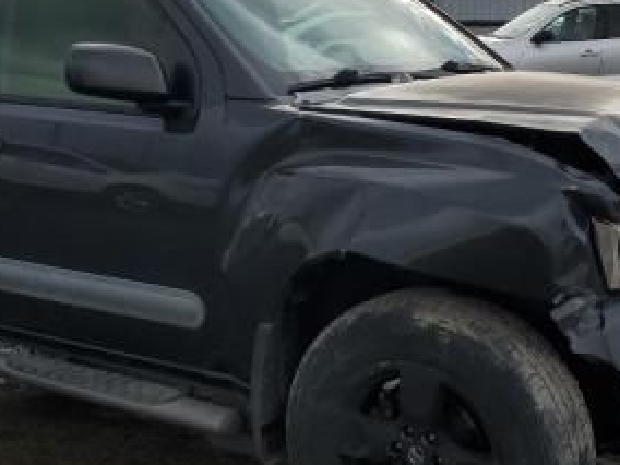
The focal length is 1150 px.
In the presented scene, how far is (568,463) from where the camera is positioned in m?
2.89

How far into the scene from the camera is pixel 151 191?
137 inches

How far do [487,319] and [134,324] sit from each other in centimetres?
121

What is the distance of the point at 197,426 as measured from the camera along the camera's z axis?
3455mm

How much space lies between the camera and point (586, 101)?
11.0ft

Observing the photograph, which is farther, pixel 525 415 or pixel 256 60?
pixel 256 60

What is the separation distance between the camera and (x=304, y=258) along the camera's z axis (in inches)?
125

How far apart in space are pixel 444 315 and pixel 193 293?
0.83 meters

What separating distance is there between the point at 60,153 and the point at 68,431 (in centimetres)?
130

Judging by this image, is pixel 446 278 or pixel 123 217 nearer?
pixel 446 278

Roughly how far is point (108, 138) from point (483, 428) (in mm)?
1477

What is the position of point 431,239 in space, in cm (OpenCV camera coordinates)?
(31, 2, 299)

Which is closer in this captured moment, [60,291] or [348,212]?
[348,212]

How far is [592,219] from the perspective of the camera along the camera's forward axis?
2836 millimetres

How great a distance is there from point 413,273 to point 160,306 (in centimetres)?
84

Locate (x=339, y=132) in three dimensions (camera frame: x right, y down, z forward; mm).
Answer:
(81, -278, 3169)

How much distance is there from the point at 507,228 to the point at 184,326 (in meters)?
1.12

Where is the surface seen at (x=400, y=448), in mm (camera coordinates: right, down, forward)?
(243, 578, 3121)

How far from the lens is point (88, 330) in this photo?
12.4 feet

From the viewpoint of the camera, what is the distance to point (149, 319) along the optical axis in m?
3.58

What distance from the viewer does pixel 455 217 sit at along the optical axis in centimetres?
296
